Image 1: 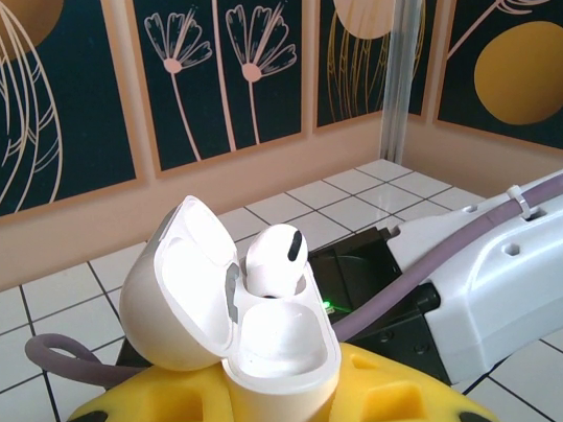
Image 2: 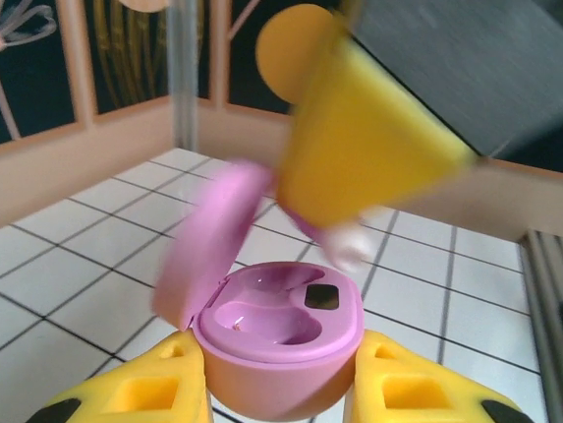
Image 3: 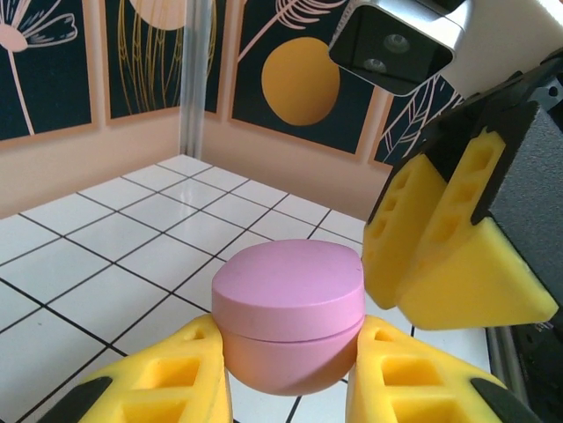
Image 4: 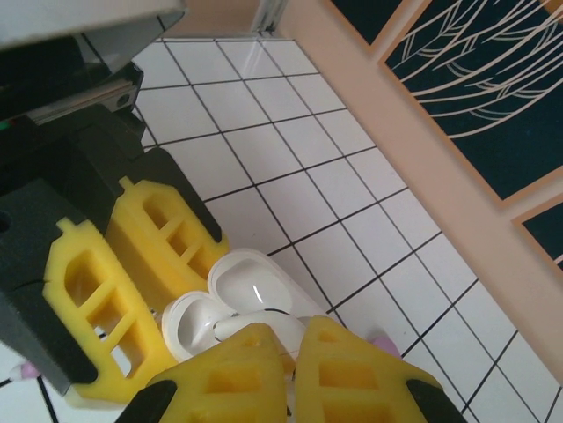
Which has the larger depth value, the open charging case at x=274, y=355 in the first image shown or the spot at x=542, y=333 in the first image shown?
The spot at x=542, y=333 in the first image shown is the more distant one.

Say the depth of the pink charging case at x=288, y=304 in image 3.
The depth is 0.073 m.

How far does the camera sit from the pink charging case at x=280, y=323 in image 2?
It's 0.088 m away.

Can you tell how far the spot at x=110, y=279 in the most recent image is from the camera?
Around 0.094 m.

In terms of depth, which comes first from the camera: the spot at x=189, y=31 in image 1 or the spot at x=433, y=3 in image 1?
Going with the spot at x=189, y=31 in image 1.

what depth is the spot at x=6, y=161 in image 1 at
Around 0.539 m.

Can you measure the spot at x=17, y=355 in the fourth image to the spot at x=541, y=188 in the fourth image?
approx 0.656 m

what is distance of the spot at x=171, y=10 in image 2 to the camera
Its depth is about 0.765 m.

